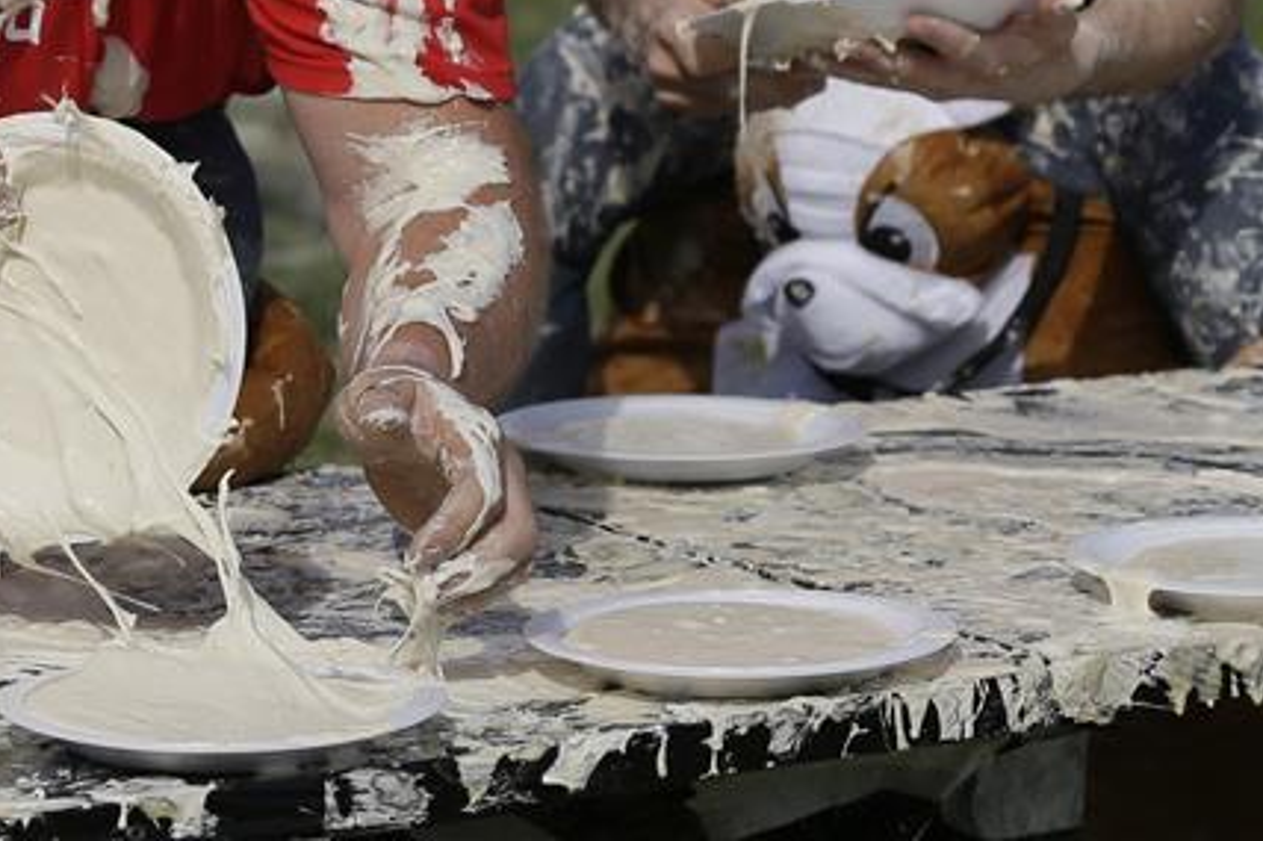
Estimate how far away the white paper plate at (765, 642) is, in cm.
516.8
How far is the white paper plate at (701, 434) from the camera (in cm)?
638.8
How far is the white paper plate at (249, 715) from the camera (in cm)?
476.5
